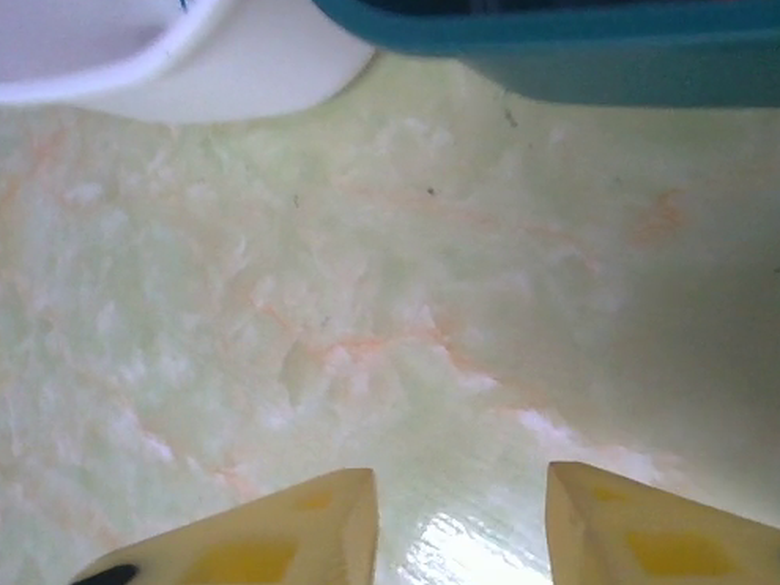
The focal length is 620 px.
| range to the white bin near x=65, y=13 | 23.3 cm |
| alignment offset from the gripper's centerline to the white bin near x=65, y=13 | Left 14.9 cm, up 5.9 cm |
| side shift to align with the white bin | Left 14.9 cm |
